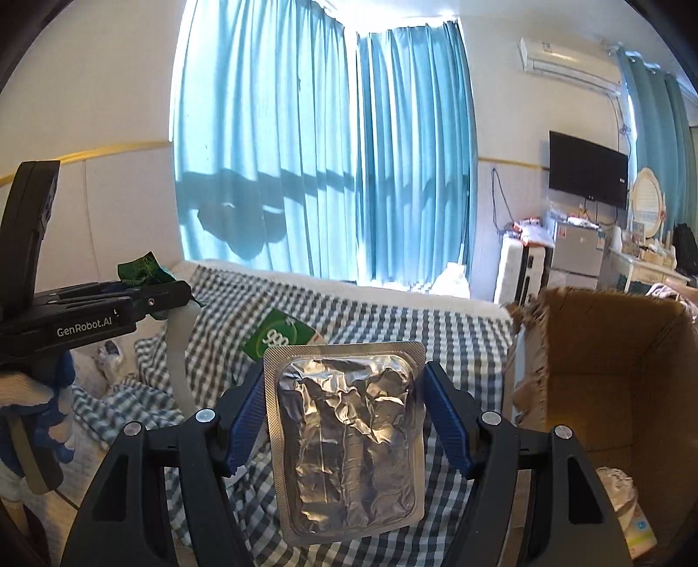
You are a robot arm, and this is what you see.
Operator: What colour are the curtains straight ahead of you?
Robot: Light blue
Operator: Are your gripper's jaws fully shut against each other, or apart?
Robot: Apart, with an object between them
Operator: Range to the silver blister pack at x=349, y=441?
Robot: 95 millimeters
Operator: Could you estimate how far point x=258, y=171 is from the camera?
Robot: 1073 millimeters
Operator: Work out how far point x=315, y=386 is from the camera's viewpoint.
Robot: 103 millimeters
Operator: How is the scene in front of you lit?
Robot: It is brightly lit, with strong light coming in around the curtains.
